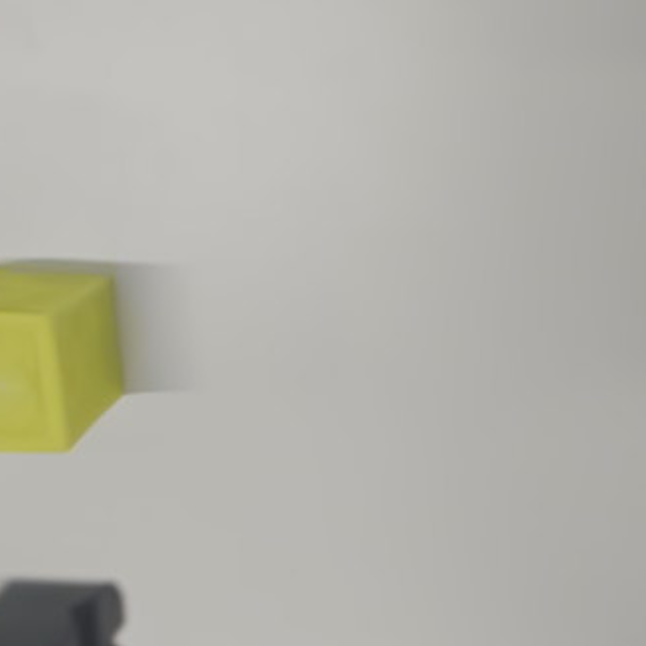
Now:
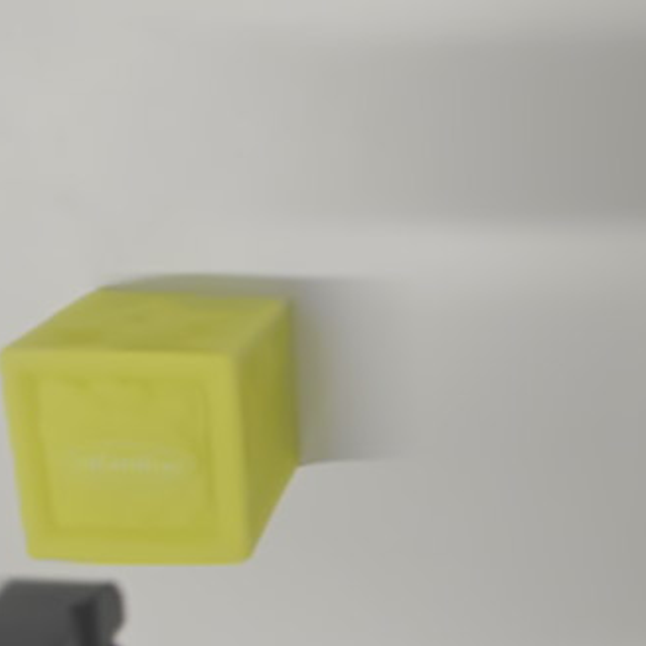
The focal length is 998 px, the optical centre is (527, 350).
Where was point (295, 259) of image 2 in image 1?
[115, 250]
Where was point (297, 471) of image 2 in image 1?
[122, 397]
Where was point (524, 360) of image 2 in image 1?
[279, 323]
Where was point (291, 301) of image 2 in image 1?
[113, 278]
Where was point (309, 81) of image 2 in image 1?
[119, 130]
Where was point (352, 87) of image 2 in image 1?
[149, 134]
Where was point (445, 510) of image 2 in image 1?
[230, 428]
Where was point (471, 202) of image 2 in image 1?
[235, 214]
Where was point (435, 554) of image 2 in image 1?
[225, 458]
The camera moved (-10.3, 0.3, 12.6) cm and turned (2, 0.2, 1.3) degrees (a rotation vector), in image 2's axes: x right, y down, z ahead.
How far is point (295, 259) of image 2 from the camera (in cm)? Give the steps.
In image 1: (115, 250)
Lens distortion: small
With the camera's turn undone = (115, 250) rotated by (-2, -0.2, -1.3) degrees = (110, 294)
Shift in x = 110 - 295 = -185 px
Pixels from centre = 110 - 527 = -417 px
Depth = (focal length × move right - pixels from centre × move ahead) / shift = (998 × (-10.3) - (-417) × 12.6) / (-185) = (-10279.4 - (-5254.2)) / (-185) = -5025.2 / (-185) = 27.2 cm
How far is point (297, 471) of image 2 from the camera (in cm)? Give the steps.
In image 1: (122, 397)
Lens distortion: small
With the camera's turn undone = (122, 397) rotated by (-2, -0.2, -1.3) degrees = (119, 441)
Shift in x = 119 - 297 = -178 px
Pixels from centre = 119 - 527 = -408 px
Depth = (focal length × move right - pixels from centre × move ahead) / shift = (998 × (-10.3) - (-408) × 12.6) / (-178) = (-10279.4 - (-5140.8)) / (-178) = -5138.6 / (-178) = 28.9 cm
